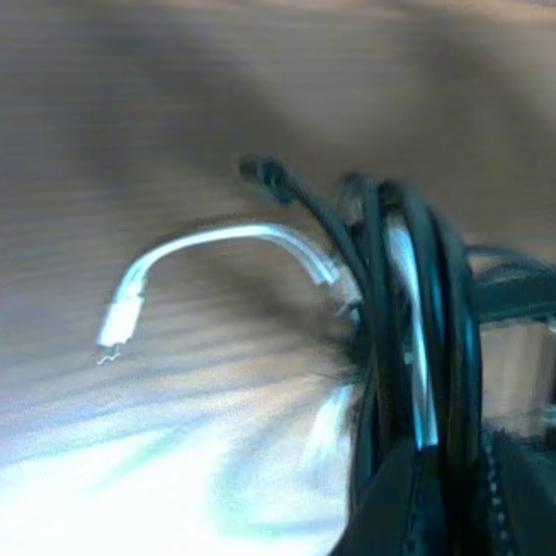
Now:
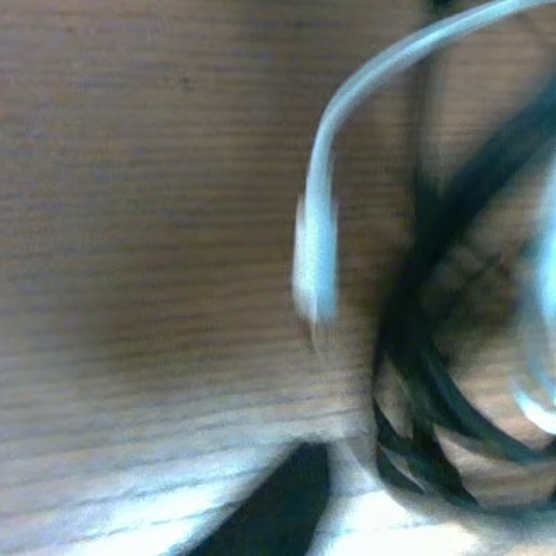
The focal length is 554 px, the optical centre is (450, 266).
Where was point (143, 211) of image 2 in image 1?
[12, 182]
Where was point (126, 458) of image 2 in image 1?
[24, 356]
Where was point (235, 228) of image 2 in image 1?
[87, 190]
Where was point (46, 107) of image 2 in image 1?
out of view
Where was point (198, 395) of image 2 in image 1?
[74, 309]
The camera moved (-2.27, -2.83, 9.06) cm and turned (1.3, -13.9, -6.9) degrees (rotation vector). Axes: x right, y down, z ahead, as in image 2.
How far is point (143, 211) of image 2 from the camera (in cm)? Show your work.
Same point in image 1: (12, 182)
Lens distortion: too large to triangulate
Estimated depth ≈ 15.0 cm
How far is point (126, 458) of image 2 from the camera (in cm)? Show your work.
Same point in image 1: (24, 356)
Lens distortion: too large to triangulate
Estimated depth ≈ 14.4 cm
